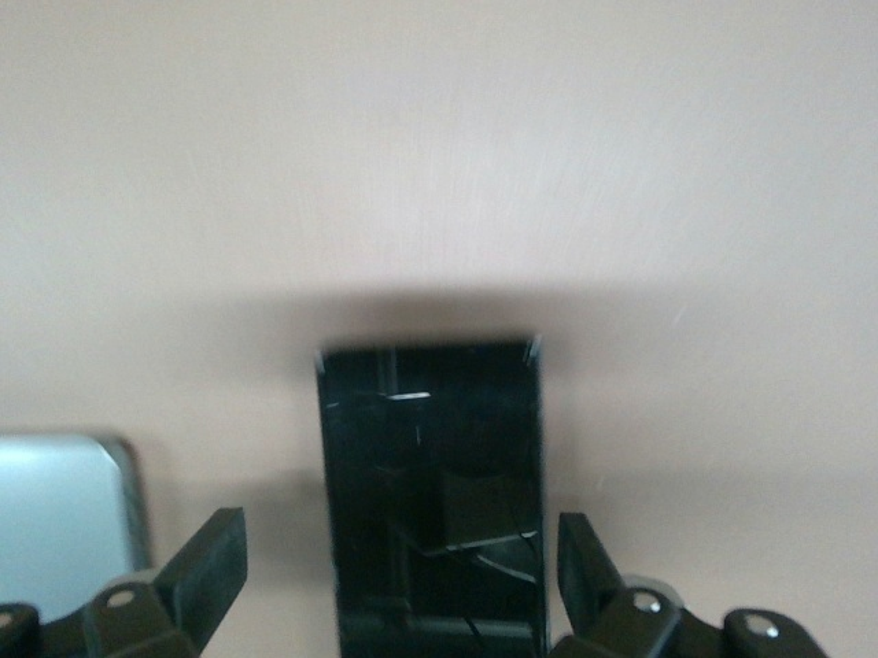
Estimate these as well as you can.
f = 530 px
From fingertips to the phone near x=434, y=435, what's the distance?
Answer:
3.0 cm.
